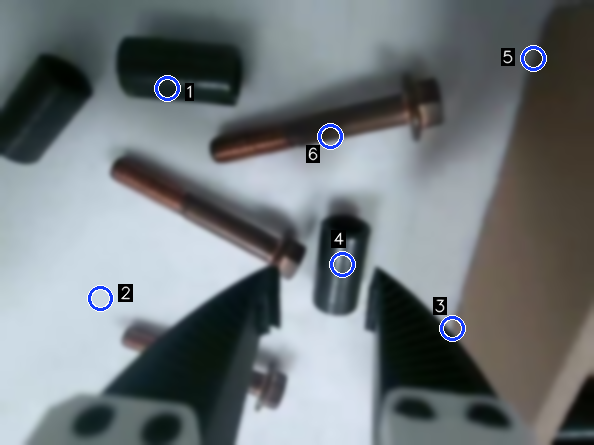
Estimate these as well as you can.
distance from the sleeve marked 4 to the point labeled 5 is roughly nine centimetres
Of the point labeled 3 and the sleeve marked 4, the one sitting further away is the point labeled 3.
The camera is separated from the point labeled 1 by twelve centimetres.
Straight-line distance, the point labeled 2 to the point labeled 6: twelve centimetres.
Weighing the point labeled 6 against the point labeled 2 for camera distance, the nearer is the point labeled 6.
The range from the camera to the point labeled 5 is thirteen centimetres.
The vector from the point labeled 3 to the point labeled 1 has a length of fourteen centimetres.
